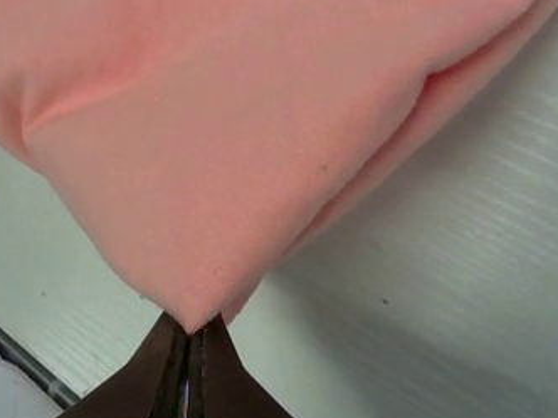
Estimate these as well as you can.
Between point [365, 64] and point [316, 366], how much farther out is the latter, in cm? Return JSON. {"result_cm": 5.3}
I wonder if point [407, 371] is further away from the camera than point [130, 269]. Return JSON. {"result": true}
Range to the folded cloth at [239, 41], in cm? Return JSON. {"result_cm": 17.5}
depth from camera for point [463, 197]
Use cm. Return JSON. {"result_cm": 17.3}
does point [184, 108] exceed 8 centimetres in distance from the camera
Return JSON. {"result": true}
